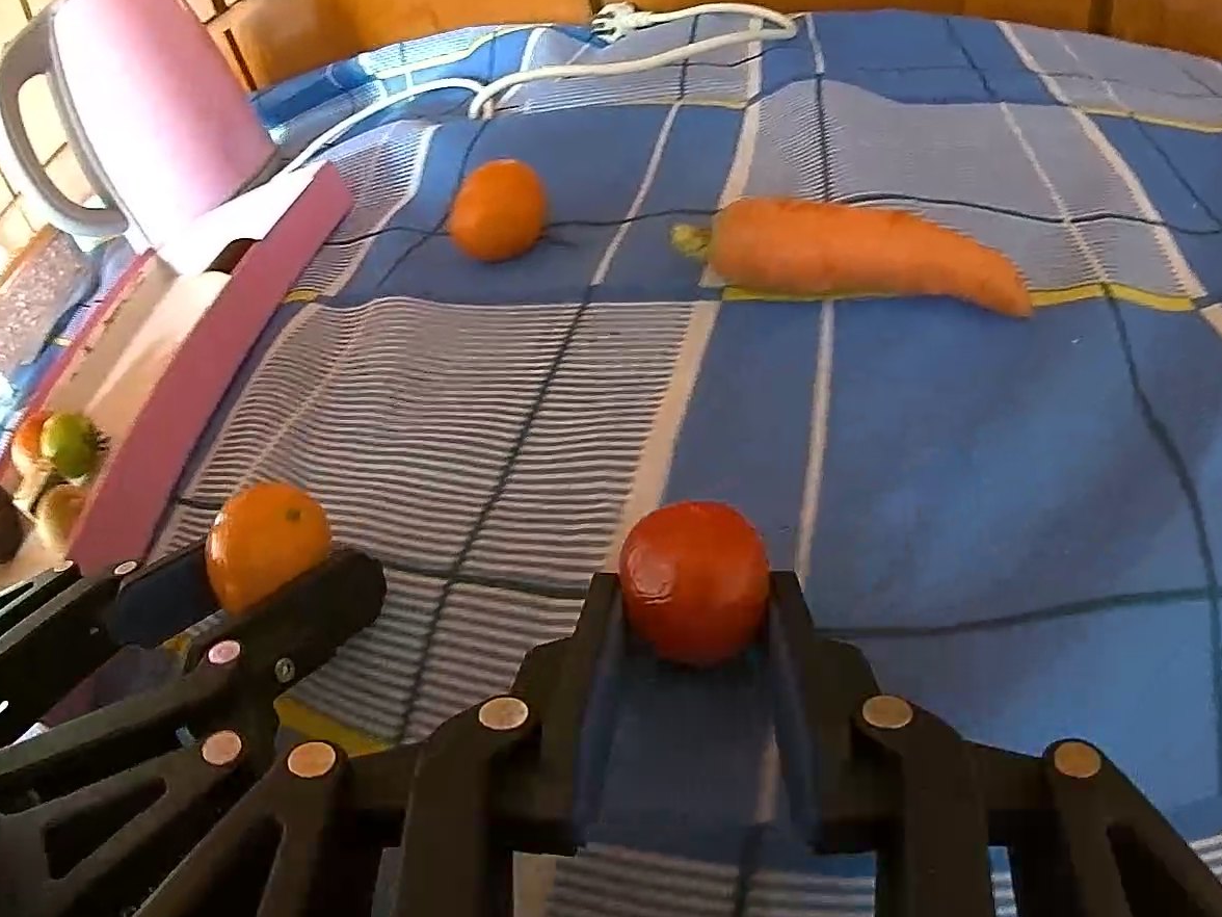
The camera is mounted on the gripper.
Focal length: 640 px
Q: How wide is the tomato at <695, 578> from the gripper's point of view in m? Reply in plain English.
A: A gripper closing on the tomato at <695, 578> needs an opening of about 0.027 metres.
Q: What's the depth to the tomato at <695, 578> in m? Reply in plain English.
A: The tomato at <695, 578> has a depth from the camera of 0.106 metres.
